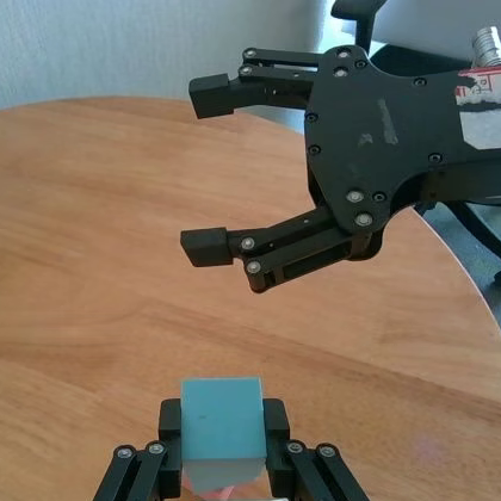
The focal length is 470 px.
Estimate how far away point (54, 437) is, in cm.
26.4
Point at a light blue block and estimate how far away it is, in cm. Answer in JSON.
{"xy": [221, 408], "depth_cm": 16.4}
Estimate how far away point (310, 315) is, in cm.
30.4
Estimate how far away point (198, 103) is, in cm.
21.6
